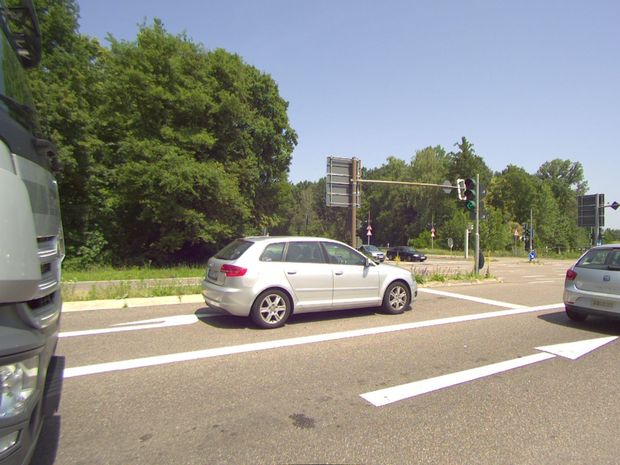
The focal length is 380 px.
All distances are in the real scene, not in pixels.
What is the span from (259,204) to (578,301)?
28.6 m

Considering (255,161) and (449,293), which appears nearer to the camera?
(449,293)

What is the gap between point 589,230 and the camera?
122ft

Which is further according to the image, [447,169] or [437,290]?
[447,169]

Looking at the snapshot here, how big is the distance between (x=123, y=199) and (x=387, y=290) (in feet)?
61.8

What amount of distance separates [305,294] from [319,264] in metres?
0.54

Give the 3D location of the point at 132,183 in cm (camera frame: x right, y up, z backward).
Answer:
(-965, 258, -2116)

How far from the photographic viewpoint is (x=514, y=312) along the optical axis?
7.24 m

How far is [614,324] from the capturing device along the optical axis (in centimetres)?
620

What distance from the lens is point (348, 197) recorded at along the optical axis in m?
23.5

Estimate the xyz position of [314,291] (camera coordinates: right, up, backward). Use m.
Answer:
(0.08, -0.94, -6.35)

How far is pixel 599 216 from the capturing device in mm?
36897

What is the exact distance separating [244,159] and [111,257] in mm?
10207

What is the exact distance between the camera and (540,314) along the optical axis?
7.11 meters

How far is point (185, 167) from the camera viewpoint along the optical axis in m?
19.3

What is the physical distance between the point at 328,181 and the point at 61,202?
14363 millimetres

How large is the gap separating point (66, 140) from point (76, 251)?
559cm

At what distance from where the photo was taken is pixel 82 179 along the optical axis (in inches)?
841

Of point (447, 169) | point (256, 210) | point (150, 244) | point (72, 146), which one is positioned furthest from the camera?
point (447, 169)

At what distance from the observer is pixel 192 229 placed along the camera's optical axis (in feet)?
83.6

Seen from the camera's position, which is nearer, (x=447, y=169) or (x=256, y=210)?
(x=256, y=210)

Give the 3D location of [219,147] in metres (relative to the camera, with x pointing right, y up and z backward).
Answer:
(-6.02, 5.45, -25.76)

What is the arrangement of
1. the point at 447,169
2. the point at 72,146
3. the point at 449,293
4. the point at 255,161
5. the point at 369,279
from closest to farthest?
the point at 369,279
the point at 449,293
the point at 72,146
the point at 255,161
the point at 447,169
